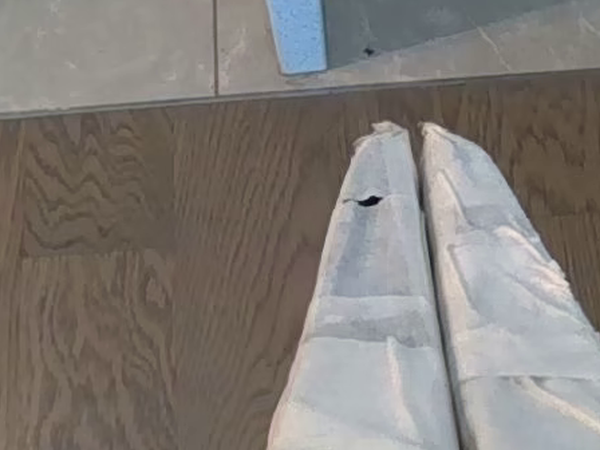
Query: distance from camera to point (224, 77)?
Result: 78.1 centimeters.
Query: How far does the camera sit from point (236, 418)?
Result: 68.7 centimeters.
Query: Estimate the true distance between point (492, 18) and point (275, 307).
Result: 32.7 centimeters.
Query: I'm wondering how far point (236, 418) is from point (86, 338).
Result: 13.9 centimeters.
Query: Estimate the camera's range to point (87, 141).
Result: 76.9 centimeters.
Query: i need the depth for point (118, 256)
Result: 73.4 centimeters.
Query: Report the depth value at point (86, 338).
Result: 71.5 centimeters.
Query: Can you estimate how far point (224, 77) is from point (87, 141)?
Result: 13.2 centimeters.
